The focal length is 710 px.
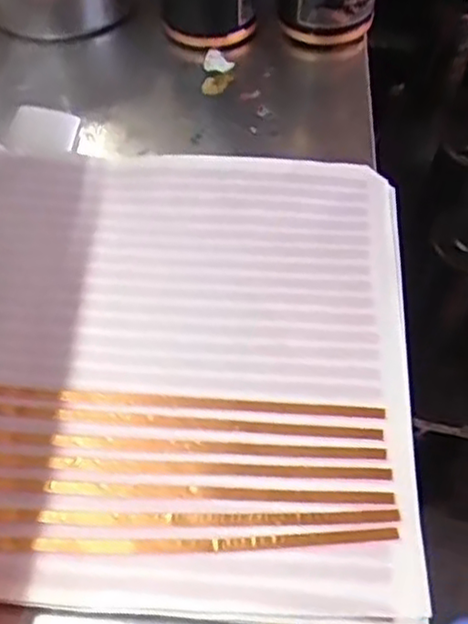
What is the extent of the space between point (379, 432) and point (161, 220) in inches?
7.96

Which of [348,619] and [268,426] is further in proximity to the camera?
[268,426]

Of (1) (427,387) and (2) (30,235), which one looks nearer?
(2) (30,235)

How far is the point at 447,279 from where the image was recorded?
667 mm

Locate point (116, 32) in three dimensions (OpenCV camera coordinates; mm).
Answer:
(-103, -243, 632)

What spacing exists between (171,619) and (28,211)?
28.2 cm

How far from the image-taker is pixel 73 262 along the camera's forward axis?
44.7 cm

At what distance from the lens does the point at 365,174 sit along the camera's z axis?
1.591ft

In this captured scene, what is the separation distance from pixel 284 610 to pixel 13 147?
36.9cm

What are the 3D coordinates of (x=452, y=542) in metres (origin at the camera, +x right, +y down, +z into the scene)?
(0.296, 0.312, 0.950)

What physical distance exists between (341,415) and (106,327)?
145 mm

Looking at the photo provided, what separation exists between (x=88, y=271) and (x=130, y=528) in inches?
6.70

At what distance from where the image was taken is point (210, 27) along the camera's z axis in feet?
1.973

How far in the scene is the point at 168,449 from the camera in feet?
1.199

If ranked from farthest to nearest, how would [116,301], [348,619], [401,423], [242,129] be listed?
[242,129]
[116,301]
[401,423]
[348,619]

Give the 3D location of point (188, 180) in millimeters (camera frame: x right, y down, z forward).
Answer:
(-31, -90, 490)

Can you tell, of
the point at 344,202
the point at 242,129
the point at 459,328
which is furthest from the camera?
the point at 459,328

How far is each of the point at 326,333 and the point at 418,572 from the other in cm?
14.2

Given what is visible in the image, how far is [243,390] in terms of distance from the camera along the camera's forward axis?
0.383 m

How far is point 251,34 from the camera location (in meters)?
0.595

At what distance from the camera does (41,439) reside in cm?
37.0

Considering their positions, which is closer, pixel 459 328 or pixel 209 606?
pixel 209 606

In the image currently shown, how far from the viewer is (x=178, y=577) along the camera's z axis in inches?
12.62
